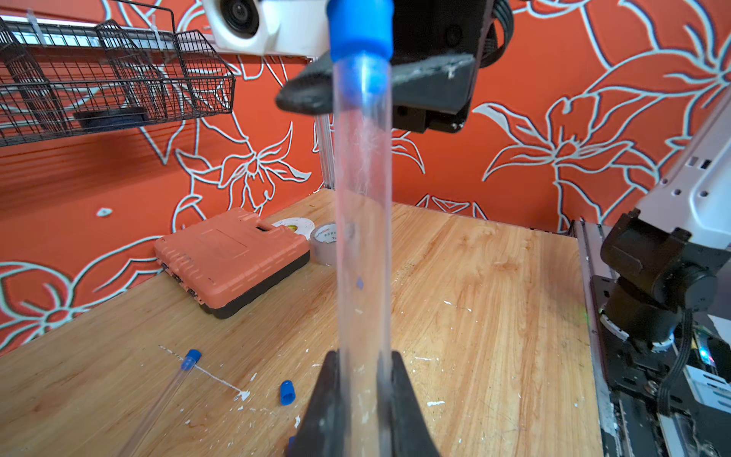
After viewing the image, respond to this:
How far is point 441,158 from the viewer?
0.716m

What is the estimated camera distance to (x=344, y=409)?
7.3cm

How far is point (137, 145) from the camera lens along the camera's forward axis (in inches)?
18.98

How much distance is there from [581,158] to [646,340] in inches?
14.87

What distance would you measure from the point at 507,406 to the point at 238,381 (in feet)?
1.029

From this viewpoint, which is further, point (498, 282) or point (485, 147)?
point (485, 147)

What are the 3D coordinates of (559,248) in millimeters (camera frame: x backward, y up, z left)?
(-513, -52, -378)

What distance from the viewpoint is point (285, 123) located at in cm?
75.5

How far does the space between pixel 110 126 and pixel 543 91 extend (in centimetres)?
76.6

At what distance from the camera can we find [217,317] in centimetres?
39.9

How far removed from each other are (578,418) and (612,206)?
1.602 feet

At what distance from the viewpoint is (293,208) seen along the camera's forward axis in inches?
30.22

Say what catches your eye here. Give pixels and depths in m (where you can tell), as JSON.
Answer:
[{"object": "loose stopper", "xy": [287, 392], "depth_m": 0.290}, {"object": "blue stopper", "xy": [359, 27]}, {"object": "clear test tube", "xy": [361, 237]}]

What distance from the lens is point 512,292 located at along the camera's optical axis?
0.417 meters

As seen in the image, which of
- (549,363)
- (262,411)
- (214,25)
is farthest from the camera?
(549,363)

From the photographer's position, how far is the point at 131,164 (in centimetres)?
47.9

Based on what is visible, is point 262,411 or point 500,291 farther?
point 500,291

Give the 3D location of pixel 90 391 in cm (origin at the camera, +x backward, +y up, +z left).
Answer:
(-31.8, -19.8, 34.7)
